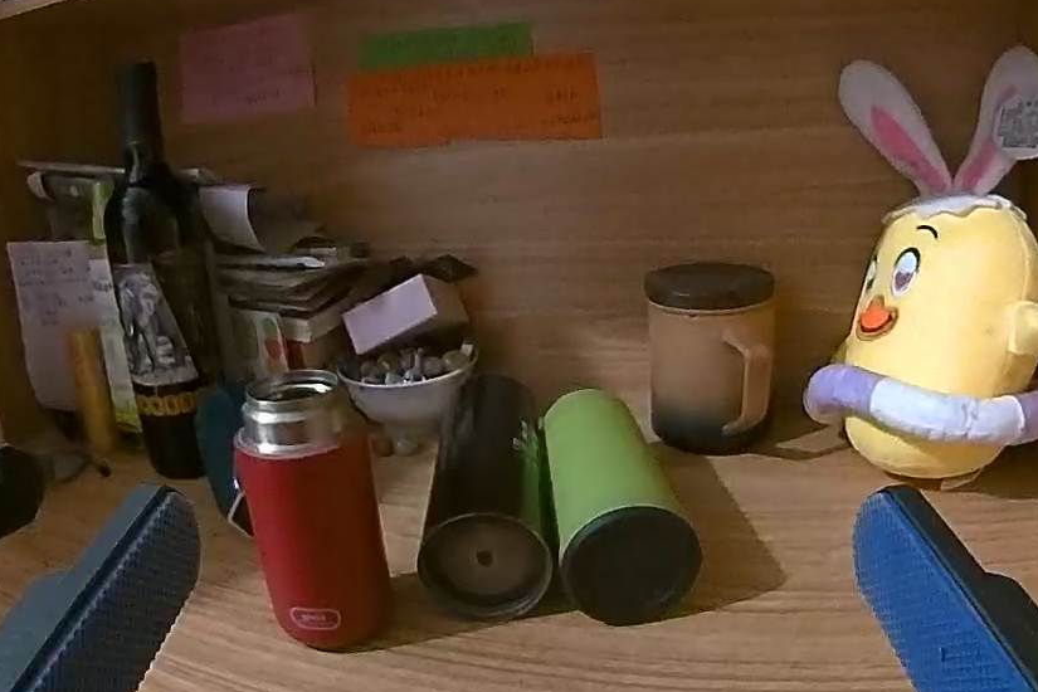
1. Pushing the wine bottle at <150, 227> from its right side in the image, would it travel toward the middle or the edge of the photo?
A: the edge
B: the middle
A: the edge
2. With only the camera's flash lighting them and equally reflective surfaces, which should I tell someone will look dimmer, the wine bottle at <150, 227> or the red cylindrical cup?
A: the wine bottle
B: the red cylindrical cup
A: the wine bottle
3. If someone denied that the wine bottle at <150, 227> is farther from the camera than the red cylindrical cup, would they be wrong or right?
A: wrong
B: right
A: wrong
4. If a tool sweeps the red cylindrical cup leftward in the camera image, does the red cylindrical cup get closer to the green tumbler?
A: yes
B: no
B: no
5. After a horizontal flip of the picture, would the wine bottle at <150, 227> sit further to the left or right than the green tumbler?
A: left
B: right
B: right
